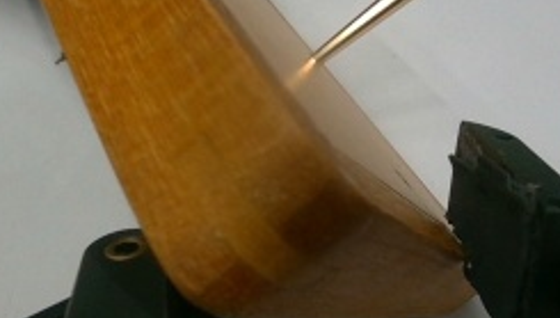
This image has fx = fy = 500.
dist the surface at (435, 200) to the surface at (348, 72)?

Approx. 6.6 centimeters.

Tell me how much more distant the surface at (348, 72) is than the surface at (138, 273).

Approx. 13.4 centimeters.

Let me know the depth of the surface at (85, 175).

Approx. 16.5 centimeters.

What's the length of the vector from the surface at (293, 10) to the surface at (85, 175)?

Approx. 11.8 centimeters.

Would the surface at (293, 10) be more than 50 centimeters from the camera in this shot? True or false?

False.

So how far away from us is the surface at (40, 33) in this picture?

Approx. 20.7 centimeters.

